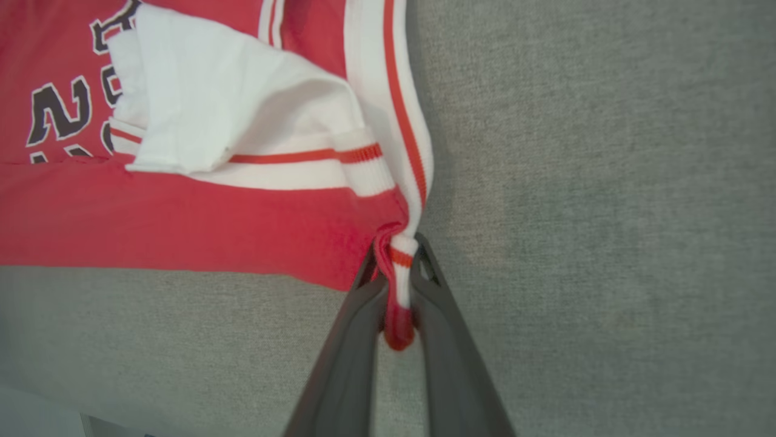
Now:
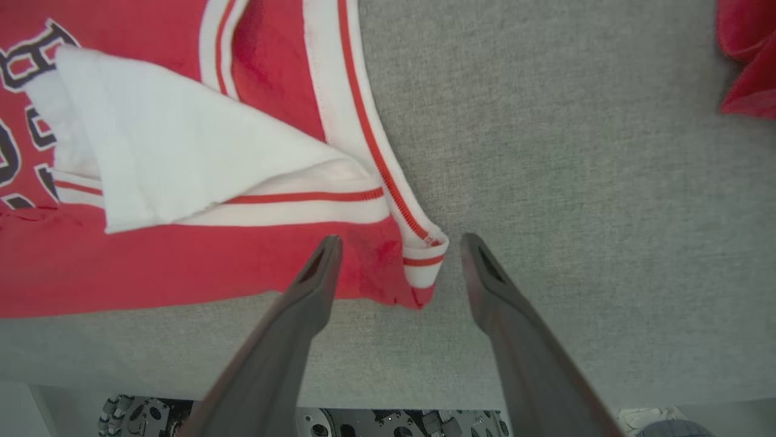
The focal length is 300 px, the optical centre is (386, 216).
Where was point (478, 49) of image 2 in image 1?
[604, 170]
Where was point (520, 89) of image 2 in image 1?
[649, 213]
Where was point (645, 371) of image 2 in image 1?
out of view
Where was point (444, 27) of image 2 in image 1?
[568, 146]
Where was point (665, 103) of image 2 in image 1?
out of view
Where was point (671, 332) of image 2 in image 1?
out of view
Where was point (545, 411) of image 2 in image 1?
on the gripper
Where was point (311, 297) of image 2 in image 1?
on the gripper
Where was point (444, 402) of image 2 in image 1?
out of view
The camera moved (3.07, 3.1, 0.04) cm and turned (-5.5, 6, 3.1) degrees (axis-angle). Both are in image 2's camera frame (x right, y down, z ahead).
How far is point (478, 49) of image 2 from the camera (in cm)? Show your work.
Match in image 1: (604, 170)
Lens distortion: small
With the camera's turn undone = (604, 170) rotated by (5.5, -6, -3.1) degrees = (560, 134)
Shift in y = 134 − 49 = 85 px
Pixels from centre = 134 − 216 = -82 px
Depth = (focal length × move down − pixels from centre × move ahead) / shift = (300 × 3.1 − (-82) × 0.04) / 85 = (930 − (-3.28)) / 85 = 933.28 / 85 = 11.0 cm
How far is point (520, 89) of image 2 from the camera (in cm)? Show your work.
Match in image 1: (649, 213)
Lens distortion: too large to triangulate
Estimated depth ≈ 10.9 cm
